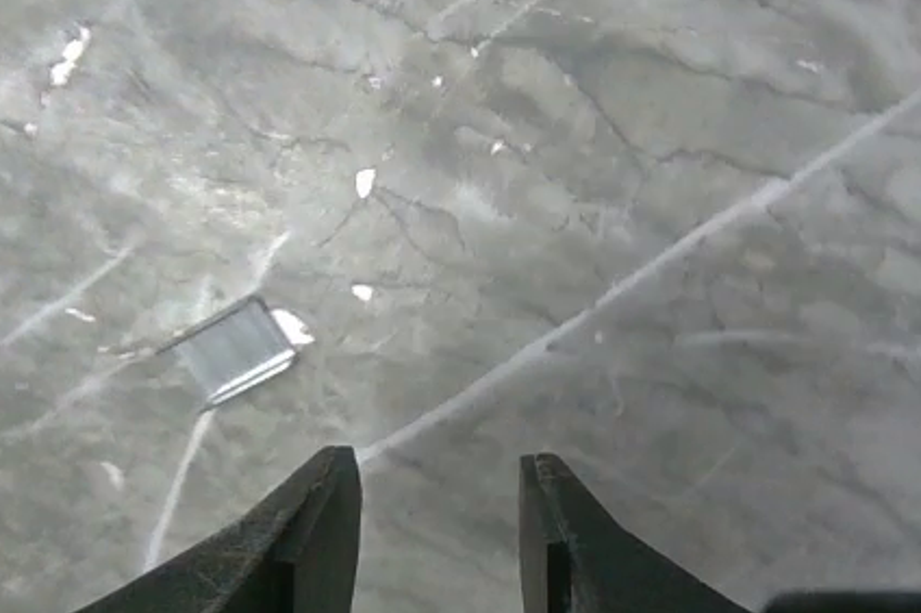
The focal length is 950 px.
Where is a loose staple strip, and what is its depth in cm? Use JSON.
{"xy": [235, 348], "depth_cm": 15.8}
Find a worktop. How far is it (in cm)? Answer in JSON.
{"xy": [882, 166], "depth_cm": 13.2}
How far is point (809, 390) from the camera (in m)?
0.147
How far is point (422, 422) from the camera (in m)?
0.159
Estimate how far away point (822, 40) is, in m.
0.127
